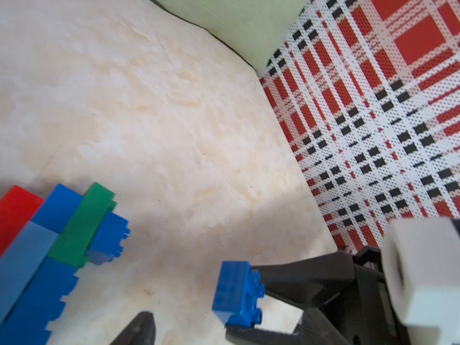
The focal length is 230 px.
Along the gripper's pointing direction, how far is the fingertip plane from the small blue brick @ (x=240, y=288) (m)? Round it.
0.04
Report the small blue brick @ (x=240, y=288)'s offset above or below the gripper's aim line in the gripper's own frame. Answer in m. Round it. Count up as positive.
-0.03
